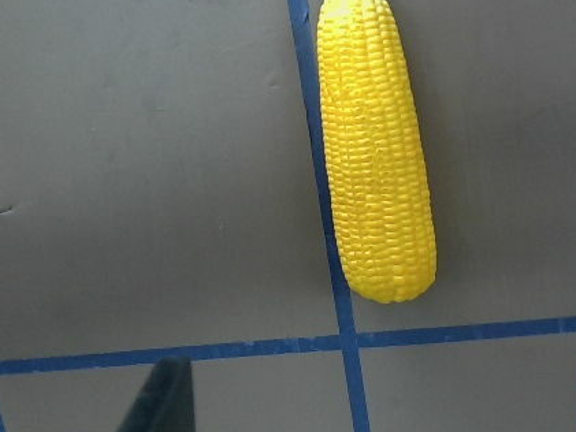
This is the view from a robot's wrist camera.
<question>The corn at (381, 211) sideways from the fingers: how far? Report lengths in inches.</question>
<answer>right: 0.4 inches</answer>
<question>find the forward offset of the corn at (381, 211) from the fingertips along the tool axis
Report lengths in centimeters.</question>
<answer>15.1 centimeters</answer>
